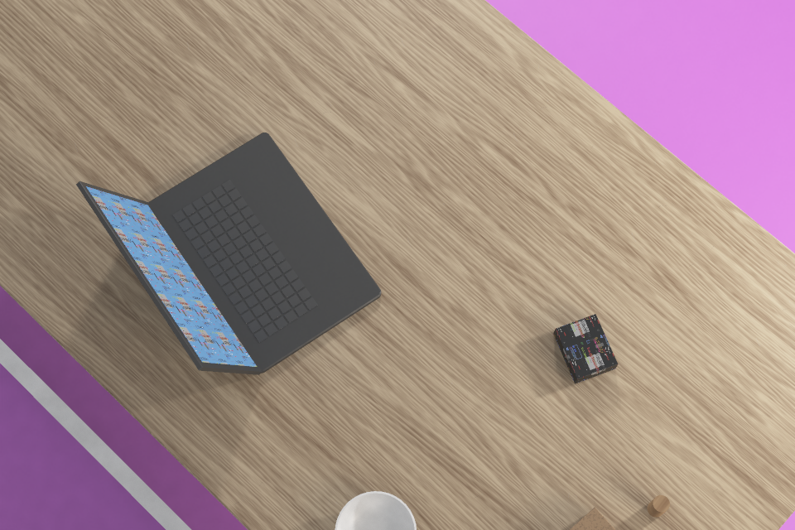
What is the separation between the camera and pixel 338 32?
2.38m

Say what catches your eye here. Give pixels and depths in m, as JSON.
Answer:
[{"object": "box", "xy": [585, 349], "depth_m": 2.166}, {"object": "laptop", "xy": [238, 259], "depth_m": 2.229}]

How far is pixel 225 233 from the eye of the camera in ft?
7.36

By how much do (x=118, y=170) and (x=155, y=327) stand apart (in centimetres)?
28.3

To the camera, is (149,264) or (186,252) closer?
(149,264)

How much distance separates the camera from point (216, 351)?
2.06 metres

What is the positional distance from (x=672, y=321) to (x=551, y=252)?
8.76 inches

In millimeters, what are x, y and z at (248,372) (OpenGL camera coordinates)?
(-230, -165, -2123)

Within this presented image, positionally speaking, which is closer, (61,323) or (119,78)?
(61,323)

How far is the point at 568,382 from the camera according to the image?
217.9cm

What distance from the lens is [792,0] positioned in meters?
3.11

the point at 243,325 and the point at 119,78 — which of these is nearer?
the point at 243,325

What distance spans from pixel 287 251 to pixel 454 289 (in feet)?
0.91

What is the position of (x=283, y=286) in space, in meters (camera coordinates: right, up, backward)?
(-0.183, -0.035, -2.215)

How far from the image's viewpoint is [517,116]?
2332mm

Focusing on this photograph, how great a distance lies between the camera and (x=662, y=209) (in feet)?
7.47

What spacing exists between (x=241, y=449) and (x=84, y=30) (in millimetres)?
790

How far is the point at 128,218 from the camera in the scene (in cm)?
213.0
